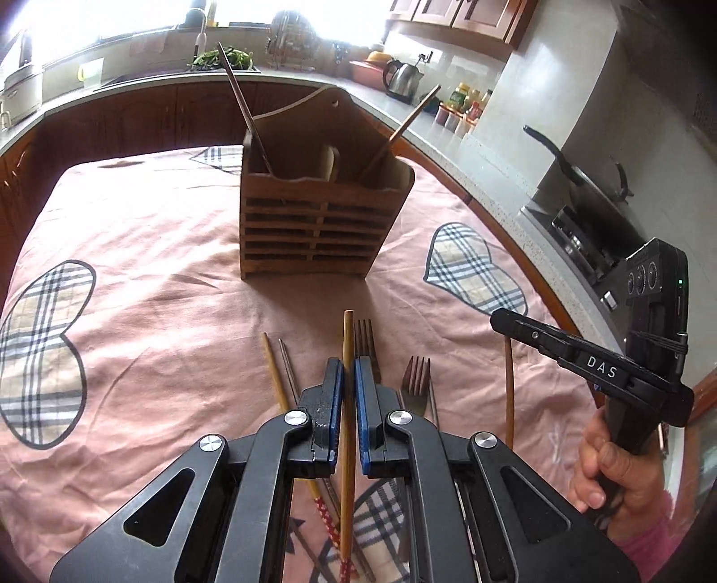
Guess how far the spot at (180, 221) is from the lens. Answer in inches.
about 11.4 in

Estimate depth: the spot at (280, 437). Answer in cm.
about 6.5 cm

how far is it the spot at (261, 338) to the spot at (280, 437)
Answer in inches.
about 7.0 in

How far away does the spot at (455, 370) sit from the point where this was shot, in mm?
about 271 mm

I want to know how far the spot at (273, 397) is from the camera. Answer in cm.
about 20.5 cm

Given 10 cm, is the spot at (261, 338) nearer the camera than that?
no

